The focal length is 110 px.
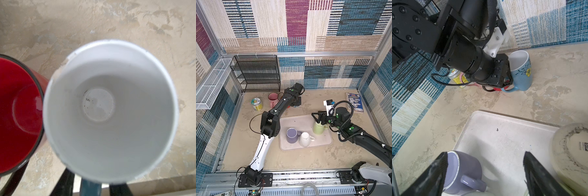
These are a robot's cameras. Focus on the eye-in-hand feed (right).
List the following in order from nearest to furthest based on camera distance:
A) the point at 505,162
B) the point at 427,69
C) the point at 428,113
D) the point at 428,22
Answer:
the point at 428,22, the point at 505,162, the point at 428,113, the point at 427,69

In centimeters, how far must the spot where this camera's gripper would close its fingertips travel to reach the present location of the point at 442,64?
16.0

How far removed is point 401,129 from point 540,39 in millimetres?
838

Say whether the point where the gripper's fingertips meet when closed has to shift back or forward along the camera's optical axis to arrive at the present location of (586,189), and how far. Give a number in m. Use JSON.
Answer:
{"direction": "forward", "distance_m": 0.054}

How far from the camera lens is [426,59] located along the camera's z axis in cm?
65.5

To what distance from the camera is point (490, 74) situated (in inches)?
9.64

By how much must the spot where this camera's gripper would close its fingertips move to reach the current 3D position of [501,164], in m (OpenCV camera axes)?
(0.035, 0.108, 0.190)

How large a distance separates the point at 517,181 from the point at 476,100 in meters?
0.298

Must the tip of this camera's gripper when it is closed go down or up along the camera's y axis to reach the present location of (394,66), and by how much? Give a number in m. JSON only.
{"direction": "up", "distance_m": 0.091}

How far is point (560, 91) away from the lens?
0.318 metres

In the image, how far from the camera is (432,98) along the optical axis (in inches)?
28.22

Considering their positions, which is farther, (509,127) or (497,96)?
(497,96)

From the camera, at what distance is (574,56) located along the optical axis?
0.360m

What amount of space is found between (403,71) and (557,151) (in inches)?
29.10

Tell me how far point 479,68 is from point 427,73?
1.944ft

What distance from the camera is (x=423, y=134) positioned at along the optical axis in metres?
0.523

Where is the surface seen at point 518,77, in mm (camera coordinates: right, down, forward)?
(82, -55, 321)

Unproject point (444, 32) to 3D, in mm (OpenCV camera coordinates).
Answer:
(-73, -97, 170)

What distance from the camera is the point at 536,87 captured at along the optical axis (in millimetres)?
363

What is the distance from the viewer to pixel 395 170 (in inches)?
18.76

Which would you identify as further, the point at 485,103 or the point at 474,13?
the point at 485,103

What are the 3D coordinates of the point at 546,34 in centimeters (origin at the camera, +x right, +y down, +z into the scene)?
(22.4, -23.6, 44.5)

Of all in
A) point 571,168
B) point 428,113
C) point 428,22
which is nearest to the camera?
point 428,22

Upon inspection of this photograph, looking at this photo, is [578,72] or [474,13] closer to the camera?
[474,13]

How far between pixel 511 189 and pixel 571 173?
0.474 ft

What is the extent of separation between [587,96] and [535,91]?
124 mm

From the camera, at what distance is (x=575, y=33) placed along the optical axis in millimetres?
397
